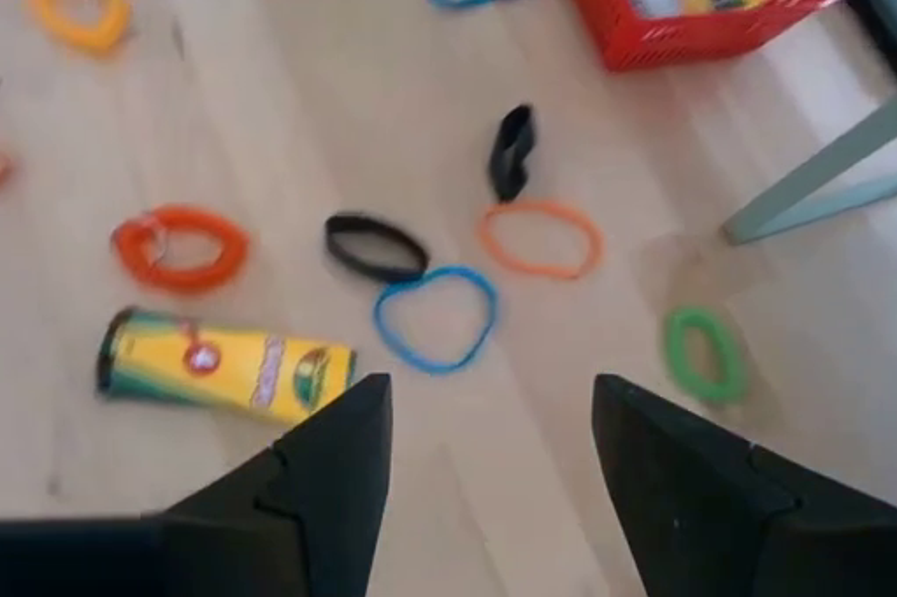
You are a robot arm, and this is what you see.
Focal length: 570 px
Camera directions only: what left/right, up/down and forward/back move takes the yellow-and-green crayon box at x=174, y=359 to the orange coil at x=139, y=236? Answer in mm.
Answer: Left 29 millimeters / up 55 millimeters / forward 25 millimeters
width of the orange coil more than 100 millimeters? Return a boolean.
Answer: False
